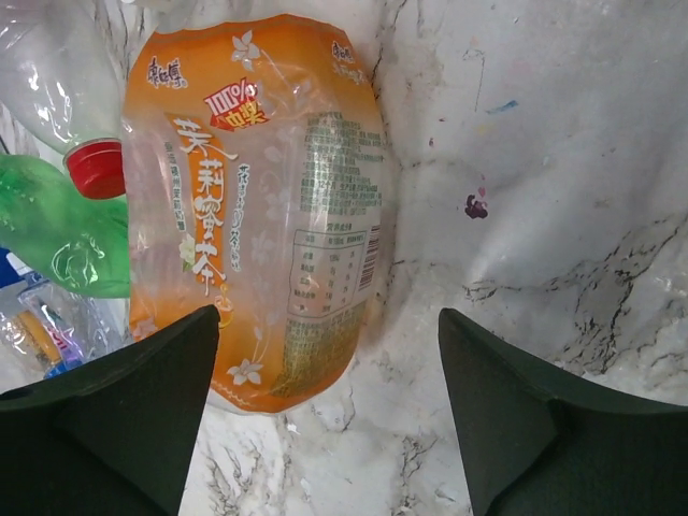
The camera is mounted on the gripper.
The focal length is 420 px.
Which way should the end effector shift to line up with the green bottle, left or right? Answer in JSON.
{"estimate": "left"}
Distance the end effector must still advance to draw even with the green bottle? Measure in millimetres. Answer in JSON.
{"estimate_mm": 80}
